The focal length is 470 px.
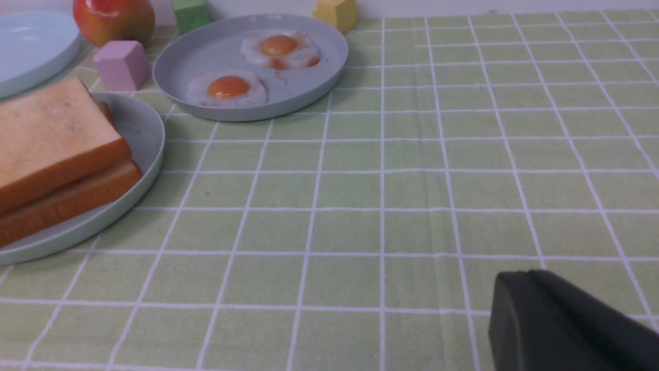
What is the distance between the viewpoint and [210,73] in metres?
0.458

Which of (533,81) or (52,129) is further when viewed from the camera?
(533,81)

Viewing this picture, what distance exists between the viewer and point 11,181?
29.7 centimetres

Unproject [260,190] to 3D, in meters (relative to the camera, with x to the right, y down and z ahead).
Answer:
(-0.058, -0.003, 0.344)

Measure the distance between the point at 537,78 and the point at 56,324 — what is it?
42.1 cm

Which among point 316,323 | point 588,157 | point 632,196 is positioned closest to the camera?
point 316,323

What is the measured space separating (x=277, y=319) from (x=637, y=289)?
0.204 meters

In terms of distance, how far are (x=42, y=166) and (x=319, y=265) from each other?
0.630 ft

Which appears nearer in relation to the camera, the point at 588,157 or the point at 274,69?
the point at 588,157

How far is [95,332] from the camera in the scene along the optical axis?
266mm

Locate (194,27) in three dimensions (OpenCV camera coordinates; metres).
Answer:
(-0.162, -0.187, 0.526)

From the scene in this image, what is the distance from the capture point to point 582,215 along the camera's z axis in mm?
308

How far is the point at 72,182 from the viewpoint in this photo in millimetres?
326

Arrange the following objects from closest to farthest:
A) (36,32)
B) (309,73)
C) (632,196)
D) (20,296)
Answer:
1. (20,296)
2. (632,196)
3. (309,73)
4. (36,32)

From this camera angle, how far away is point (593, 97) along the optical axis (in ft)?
1.320

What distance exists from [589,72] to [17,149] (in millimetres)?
471

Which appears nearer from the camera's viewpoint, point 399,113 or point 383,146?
point 383,146

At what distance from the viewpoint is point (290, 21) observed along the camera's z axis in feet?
1.689

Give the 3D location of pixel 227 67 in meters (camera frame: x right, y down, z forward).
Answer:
(-0.114, -0.129, 0.475)

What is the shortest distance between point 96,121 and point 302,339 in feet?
0.729

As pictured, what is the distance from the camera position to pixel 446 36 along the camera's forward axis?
0.499m

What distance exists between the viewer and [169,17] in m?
0.564

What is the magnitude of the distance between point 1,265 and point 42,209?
0.139 ft
